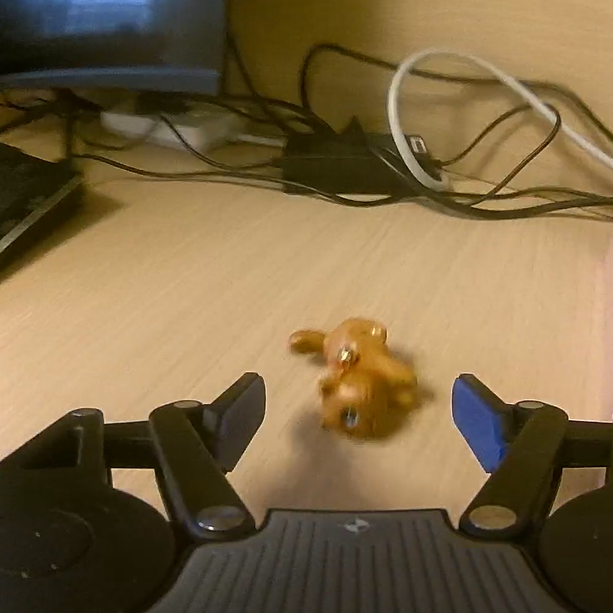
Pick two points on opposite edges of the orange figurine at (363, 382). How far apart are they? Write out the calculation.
Physical size ≈ 5.1 cm
Endpoints: (339, 324), (387, 438)
Apparent size = √((387 - 339)² + (438 - 324)²) = 124 px
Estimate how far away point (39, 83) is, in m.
0.356
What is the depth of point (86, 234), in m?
0.296
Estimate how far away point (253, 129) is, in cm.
42.9
